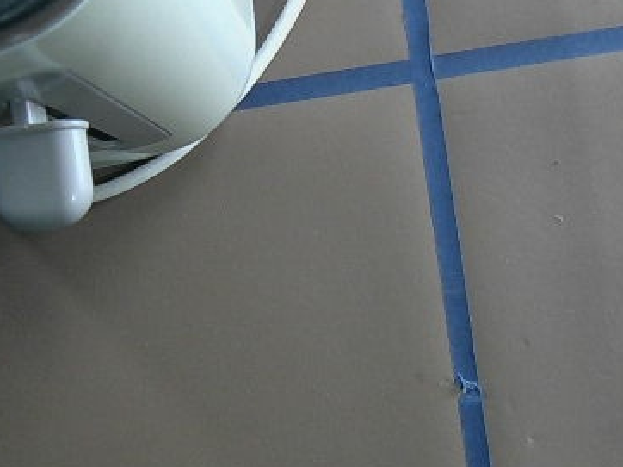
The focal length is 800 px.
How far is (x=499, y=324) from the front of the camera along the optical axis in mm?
330

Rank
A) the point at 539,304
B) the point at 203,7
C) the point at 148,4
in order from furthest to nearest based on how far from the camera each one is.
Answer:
the point at 539,304 → the point at 203,7 → the point at 148,4

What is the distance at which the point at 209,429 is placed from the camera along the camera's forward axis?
0.34m

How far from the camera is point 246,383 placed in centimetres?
33.7

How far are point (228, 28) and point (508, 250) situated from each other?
145 millimetres

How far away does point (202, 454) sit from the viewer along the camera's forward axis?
1.108 ft

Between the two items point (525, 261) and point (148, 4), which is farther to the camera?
point (525, 261)

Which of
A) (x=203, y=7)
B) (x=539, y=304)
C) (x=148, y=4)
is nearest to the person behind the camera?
(x=148, y=4)

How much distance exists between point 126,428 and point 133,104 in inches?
6.27

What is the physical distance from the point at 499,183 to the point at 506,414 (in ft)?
0.32

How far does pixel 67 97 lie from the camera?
0.694 feet

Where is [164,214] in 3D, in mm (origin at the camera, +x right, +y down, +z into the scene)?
(-62, -8, 343)

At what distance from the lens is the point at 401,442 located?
0.33m

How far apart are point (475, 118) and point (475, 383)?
11.1cm

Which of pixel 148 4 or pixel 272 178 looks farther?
pixel 272 178

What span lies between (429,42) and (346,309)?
0.380 ft

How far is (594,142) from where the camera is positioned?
1.083 ft

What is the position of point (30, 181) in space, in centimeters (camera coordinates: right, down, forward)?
(-7.1, -1.3, 20.6)

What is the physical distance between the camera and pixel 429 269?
33.3 cm

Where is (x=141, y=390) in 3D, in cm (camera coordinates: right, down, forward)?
(-7.2, 6.7, 34.1)

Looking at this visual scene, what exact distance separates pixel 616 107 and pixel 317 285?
144 millimetres

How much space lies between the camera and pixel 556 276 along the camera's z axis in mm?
329
